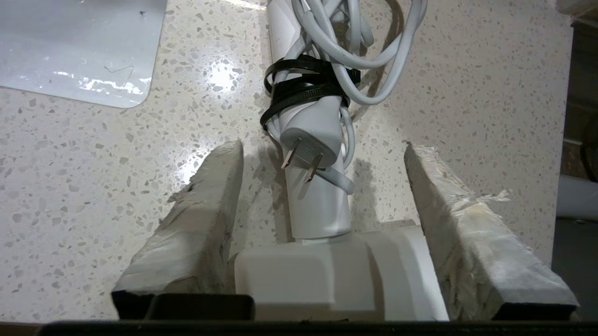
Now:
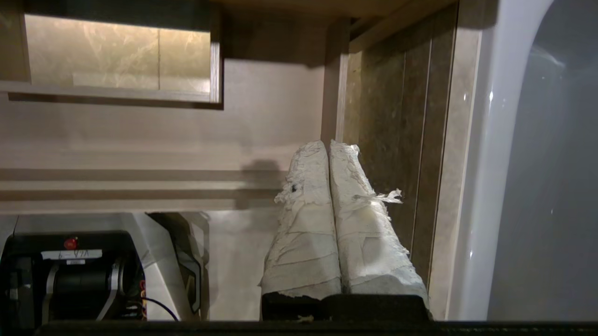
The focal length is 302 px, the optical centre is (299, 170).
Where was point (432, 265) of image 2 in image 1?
out of view
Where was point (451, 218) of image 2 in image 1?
out of view
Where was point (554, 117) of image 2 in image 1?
out of view
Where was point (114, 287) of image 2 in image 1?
out of view
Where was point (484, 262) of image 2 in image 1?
out of view
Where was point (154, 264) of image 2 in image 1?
out of view
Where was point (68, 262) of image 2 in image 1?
out of view
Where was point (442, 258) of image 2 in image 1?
out of view
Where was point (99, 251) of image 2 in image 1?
out of view
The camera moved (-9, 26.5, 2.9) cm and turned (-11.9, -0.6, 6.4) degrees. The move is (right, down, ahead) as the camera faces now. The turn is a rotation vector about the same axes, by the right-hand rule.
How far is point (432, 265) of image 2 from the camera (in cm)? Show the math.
Same point in image 1: out of view, so can't triangulate
Depth by eye ≈ 53.2 cm
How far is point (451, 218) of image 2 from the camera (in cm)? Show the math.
Same point in image 1: out of view, so can't triangulate
Depth by eye ≈ 52.3 cm
